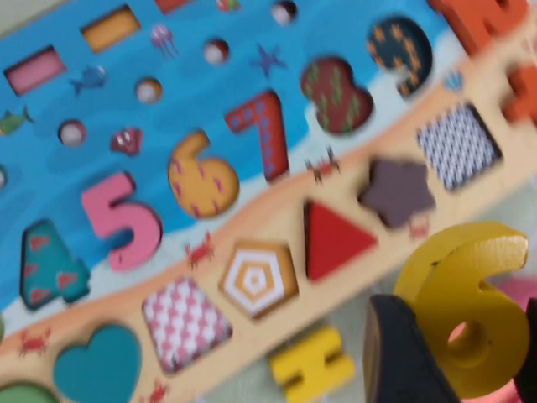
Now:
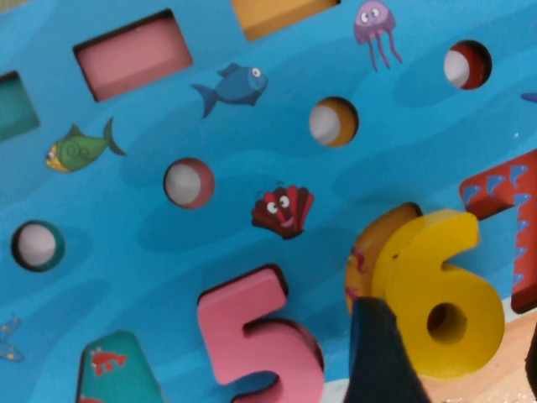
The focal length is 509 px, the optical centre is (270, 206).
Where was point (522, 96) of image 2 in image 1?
[249, 63]
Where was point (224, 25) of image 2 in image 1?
[80, 48]
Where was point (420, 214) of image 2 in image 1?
[206, 135]
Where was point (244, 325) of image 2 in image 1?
[109, 202]
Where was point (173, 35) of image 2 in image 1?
[55, 58]
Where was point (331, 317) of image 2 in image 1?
[163, 196]
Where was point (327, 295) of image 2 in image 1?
[158, 185]
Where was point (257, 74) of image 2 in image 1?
[101, 70]
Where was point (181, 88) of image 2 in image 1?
[61, 83]
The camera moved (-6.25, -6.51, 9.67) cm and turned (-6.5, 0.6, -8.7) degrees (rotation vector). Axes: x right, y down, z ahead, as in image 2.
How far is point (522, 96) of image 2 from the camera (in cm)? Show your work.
Match in image 1: (249, 63)
Lens distortion: small
Without the rotation = (249, 63) rotated by (6.5, -0.6, 8.7) degrees = (270, -4)
Disparity in x = 270 - 522 = -252 px
Pixels from centre = 270 - 270 = 0 px
Depth = (focal length × move right - pixels from centre × move ahead) / disparity = (509 × (-6.25) - 0 × 9.67) / (-252) = (-3181.25 - 0) / (-252) = -3181.25 / (-252) = 12.6 cm
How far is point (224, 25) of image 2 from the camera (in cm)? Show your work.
Match in image 1: (80, 48)
Lens distortion: small
Without the rotation = (80, 48) rotated by (6.5, -0.6, 8.7) degrees = (97, -48)
Disparity in x = 97 - 224 = -127 px
Pixels from centre = 97 - 270 = -173 px
Depth = (focal length × move right - pixels from centre × move ahead) / disparity = (509 × (-6.25) - (-173) × 9.67) / (-127) = (-3181.25 - (-1672.91)) / (-127) = -1508.34 / (-127) = 11.9 cm
